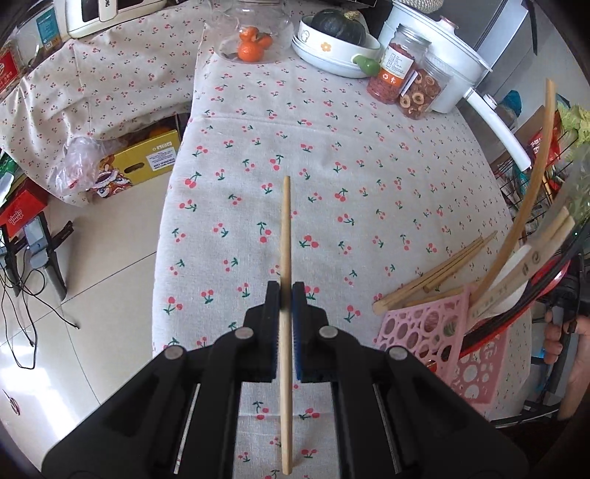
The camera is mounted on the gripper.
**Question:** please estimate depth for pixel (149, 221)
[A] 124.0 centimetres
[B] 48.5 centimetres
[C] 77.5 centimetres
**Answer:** B

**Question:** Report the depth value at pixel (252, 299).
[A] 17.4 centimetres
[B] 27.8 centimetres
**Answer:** A

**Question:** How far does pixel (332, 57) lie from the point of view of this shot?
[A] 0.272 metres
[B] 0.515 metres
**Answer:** A

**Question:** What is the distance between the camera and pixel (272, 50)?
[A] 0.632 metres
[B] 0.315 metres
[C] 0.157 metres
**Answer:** B

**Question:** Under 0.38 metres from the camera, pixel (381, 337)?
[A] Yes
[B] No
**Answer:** A

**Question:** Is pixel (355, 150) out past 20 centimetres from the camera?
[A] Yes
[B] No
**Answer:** A

